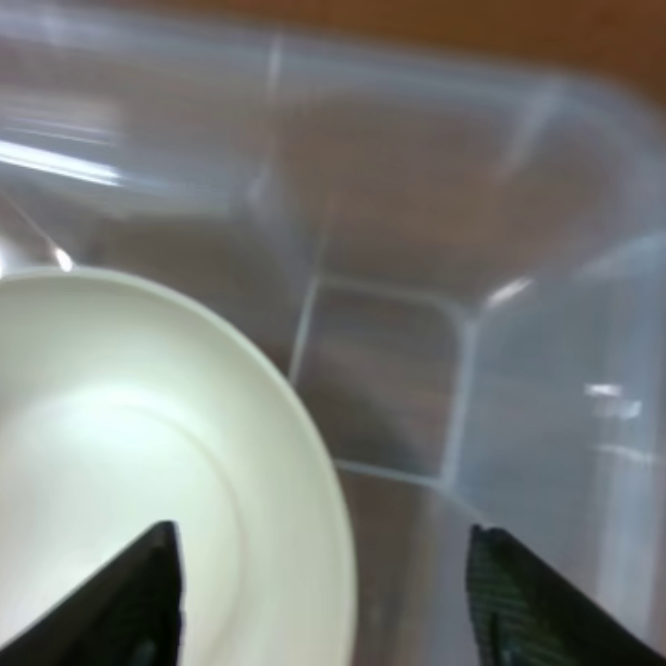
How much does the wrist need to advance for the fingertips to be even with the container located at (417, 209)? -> 185 mm
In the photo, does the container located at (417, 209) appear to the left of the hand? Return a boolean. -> False
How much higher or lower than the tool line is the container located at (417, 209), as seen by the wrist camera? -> Up 11 mm
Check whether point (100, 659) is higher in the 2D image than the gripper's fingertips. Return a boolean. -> False
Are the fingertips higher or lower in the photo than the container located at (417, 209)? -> Lower
